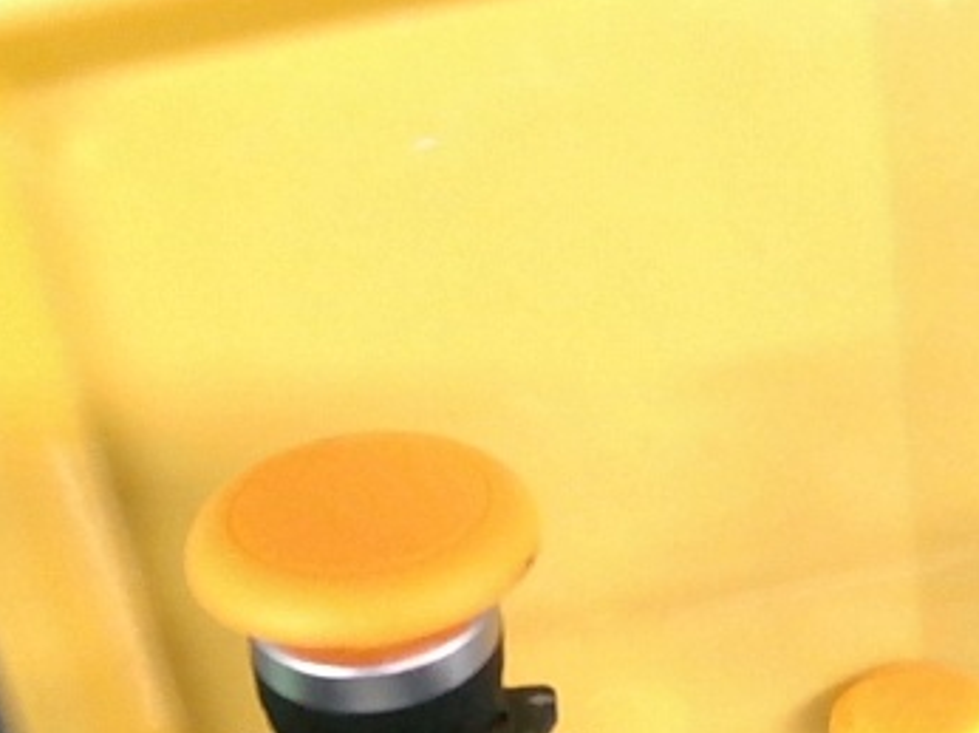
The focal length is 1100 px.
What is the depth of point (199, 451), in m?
0.26
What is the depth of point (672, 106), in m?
0.23
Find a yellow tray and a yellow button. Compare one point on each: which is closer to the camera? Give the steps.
Yellow tray: at (725, 157), depth ~ 23.8 cm
Yellow button: at (369, 541), depth ~ 12.4 cm
Depths: 12.4 < 23.8
Closer: yellow button
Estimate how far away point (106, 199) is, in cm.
23.8
